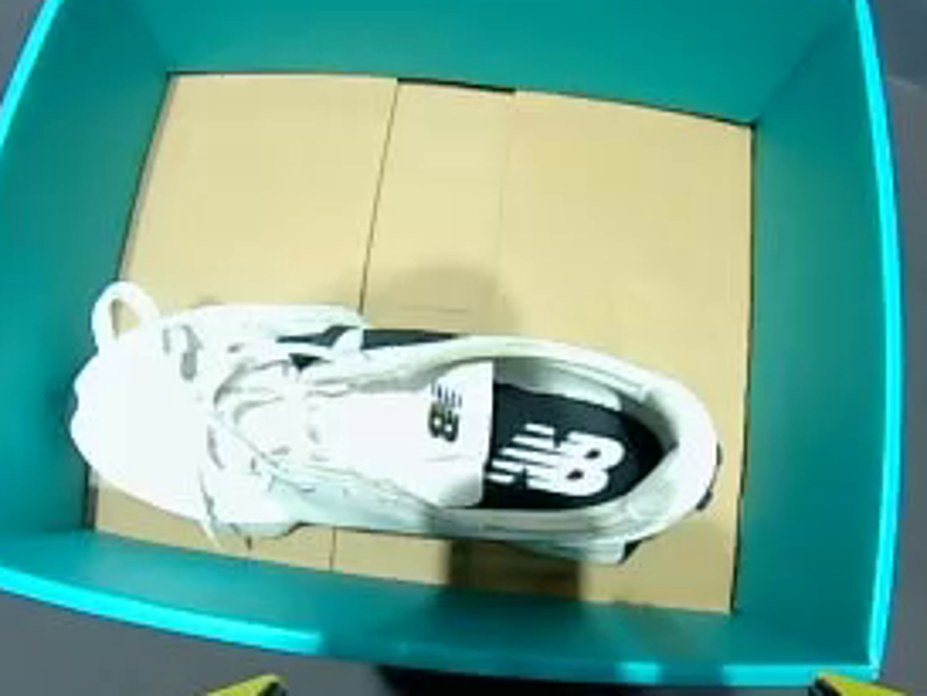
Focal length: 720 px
the white shoe width (real) = 7 centimeters
